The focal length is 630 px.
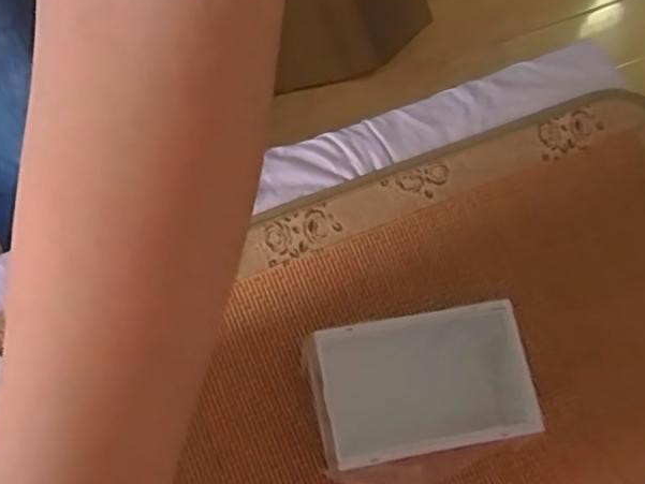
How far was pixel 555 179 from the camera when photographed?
0.692 m

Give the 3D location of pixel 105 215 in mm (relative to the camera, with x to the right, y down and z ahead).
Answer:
(-54, -7, 154)

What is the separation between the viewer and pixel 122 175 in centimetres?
15.3

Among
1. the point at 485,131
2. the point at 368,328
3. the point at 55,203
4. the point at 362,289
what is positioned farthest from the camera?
the point at 485,131

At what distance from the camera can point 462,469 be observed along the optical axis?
0.580m

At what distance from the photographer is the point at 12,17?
0.507m

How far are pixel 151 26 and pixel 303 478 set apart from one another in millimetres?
484

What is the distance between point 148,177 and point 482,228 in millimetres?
565

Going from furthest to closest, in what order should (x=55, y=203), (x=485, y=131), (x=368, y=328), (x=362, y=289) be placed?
(x=485, y=131)
(x=362, y=289)
(x=368, y=328)
(x=55, y=203)

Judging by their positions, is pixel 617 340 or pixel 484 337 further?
pixel 617 340

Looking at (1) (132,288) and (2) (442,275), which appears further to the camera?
(2) (442,275)

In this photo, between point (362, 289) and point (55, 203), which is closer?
point (55, 203)

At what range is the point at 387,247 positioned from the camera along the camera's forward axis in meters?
0.634

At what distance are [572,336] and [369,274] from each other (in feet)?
0.727

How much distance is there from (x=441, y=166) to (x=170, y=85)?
0.532 metres

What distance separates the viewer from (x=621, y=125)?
2.261 feet

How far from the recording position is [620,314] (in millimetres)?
669

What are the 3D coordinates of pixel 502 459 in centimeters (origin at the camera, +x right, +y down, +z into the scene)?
(16.9, 20.5, 58.9)

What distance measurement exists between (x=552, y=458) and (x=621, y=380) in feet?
0.378

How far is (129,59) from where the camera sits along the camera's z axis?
15.5cm

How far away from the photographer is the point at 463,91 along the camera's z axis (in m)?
0.706

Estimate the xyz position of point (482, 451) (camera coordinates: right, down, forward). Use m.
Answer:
(0.149, 0.195, 0.583)

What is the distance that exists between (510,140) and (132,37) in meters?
0.598
